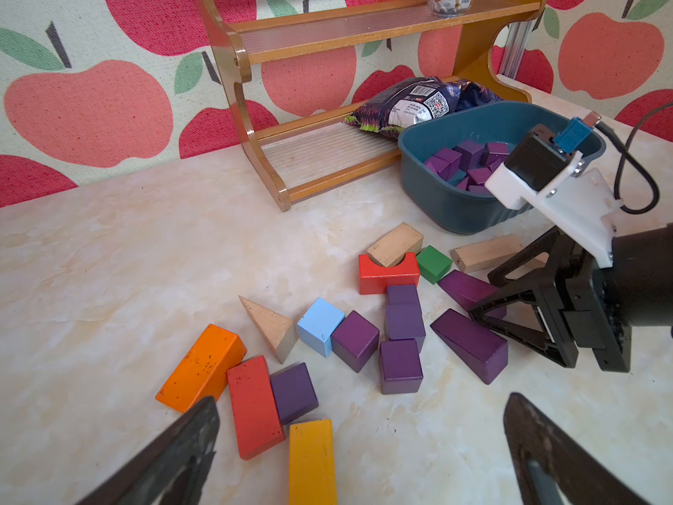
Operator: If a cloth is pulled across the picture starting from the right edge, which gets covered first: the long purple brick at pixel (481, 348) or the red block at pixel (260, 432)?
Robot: the long purple brick
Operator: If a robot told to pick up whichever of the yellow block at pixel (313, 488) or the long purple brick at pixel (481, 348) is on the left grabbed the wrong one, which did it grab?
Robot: the long purple brick
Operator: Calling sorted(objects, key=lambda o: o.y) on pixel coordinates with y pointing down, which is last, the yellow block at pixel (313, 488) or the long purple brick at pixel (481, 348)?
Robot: the yellow block
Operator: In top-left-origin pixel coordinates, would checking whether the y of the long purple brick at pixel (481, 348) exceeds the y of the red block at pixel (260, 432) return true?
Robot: no
